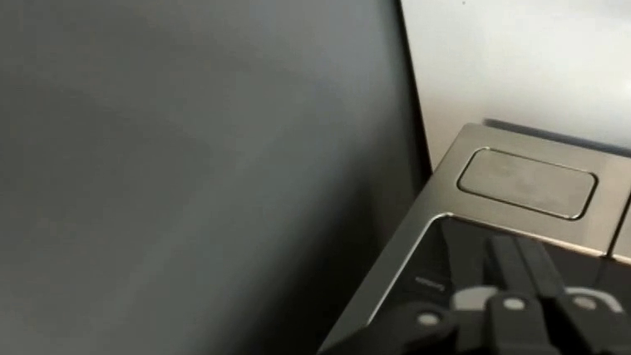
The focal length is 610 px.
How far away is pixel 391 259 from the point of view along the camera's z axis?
0.935 feet

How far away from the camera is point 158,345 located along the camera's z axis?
0.286m

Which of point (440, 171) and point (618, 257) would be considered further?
point (440, 171)

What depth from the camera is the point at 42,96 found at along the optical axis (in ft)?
0.692

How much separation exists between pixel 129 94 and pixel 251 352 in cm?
17.1

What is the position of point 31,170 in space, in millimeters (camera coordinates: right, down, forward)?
(-92, -2, 215)

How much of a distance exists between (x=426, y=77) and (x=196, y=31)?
0.148m

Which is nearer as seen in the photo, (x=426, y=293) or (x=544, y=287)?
(x=544, y=287)

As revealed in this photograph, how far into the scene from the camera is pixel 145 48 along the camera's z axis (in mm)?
234

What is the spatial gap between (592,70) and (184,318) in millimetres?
226

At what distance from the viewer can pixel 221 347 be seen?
32.2 cm

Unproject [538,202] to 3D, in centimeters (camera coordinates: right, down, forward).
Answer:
(10.8, 1.2, 28.4)

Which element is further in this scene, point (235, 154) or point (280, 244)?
point (280, 244)

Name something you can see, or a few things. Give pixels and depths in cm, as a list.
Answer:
- rounded rectangular button [528, 183]: 29.3 cm
- dark control panel [465, 249]: 27.8 cm

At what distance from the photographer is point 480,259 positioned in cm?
27.2

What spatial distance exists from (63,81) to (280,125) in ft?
0.365

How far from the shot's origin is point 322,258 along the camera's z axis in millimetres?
371

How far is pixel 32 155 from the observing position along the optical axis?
214 millimetres
